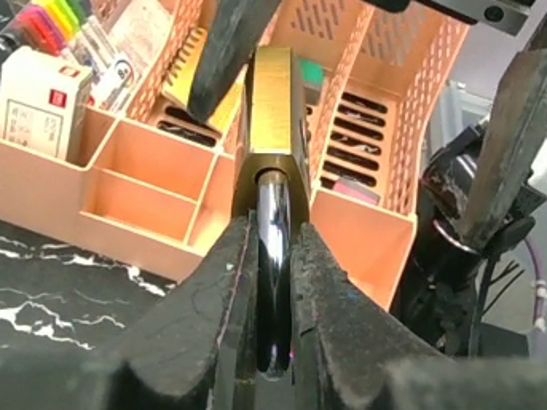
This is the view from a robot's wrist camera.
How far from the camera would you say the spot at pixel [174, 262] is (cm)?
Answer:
53.6
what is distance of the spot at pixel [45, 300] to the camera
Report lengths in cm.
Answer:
51.1
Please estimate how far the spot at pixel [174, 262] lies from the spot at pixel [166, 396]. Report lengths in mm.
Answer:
498
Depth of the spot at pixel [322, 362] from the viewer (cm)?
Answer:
7.5
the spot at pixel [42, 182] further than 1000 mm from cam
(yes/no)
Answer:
No
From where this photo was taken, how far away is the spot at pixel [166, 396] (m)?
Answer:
0.044
